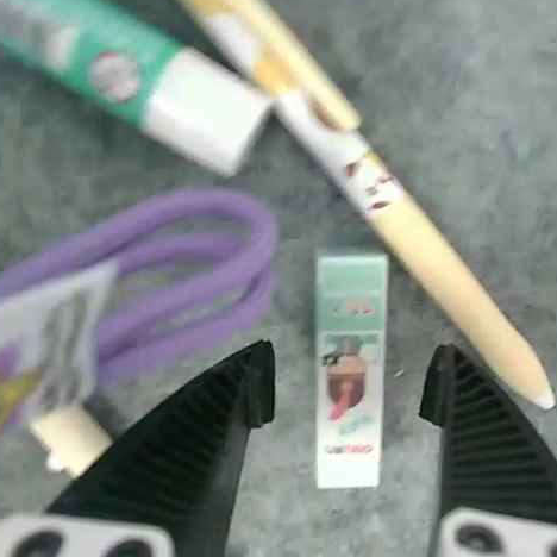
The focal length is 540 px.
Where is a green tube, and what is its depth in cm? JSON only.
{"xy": [83, 51], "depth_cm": 10.8}
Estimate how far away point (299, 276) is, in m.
0.138
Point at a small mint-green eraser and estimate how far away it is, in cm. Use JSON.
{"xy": [352, 396], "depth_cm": 13.8}
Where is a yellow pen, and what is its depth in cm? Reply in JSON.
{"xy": [404, 213], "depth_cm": 12.6}
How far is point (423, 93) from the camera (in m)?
0.128
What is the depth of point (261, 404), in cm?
11.7
